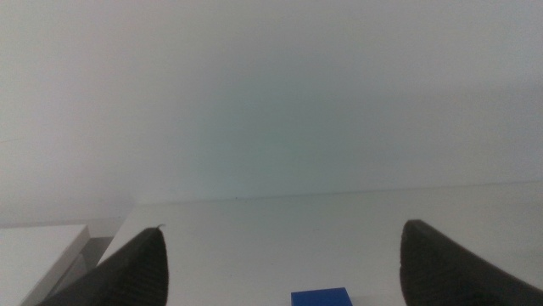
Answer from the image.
From where the picture was taken, the spot at (164,140) is about 0.618 m away.
From where the picture was taken, the spot at (454,91) is about 0.605 m away.
From where the picture was taken, the spot at (294,287) is about 0.437 m away.
From where the picture was taken, the spot at (125,236) is about 0.562 m away.
From where the picture was taken, the spot at (149,150) is about 0.623 m away.
From where the picture was taken, the spot at (404,104) is about 0.610 m away.
The range from the camera to the spot at (306,278) is 0.453 m.
The estimated distance from the spot at (306,278) to the spot at (294,287) is 0.022 m.
